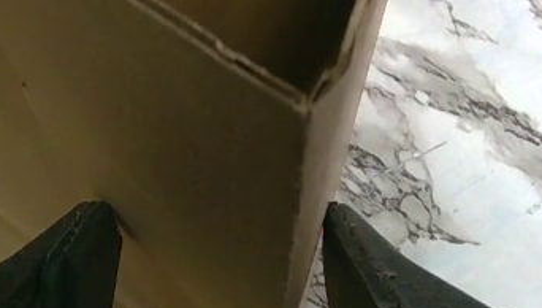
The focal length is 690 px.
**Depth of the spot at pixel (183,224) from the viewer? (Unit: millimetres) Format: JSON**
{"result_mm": 124}

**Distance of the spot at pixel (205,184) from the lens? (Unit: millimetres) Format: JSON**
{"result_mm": 103}

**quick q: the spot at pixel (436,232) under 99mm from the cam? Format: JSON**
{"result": false}

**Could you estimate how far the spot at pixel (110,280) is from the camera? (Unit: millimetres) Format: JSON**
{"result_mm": 141}

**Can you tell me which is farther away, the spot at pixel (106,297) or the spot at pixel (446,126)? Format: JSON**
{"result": "spot at pixel (446,126)"}

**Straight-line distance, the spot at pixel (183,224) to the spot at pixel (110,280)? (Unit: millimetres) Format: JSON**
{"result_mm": 28}

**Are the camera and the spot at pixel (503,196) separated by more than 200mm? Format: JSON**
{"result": true}

